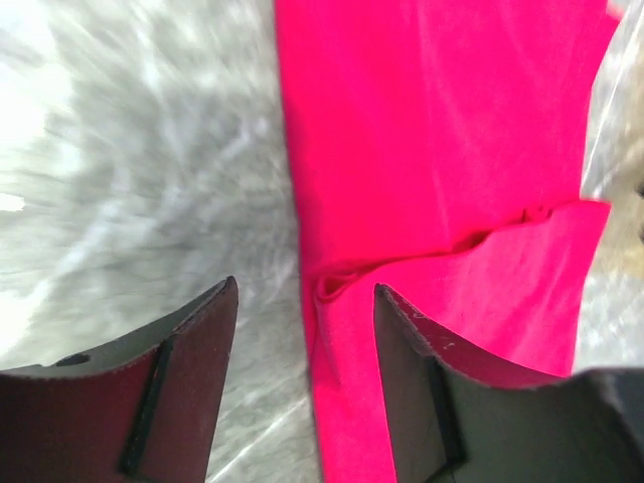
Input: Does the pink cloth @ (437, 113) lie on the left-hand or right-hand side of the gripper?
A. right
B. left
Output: A
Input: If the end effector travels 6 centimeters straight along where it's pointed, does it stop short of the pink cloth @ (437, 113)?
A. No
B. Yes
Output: B
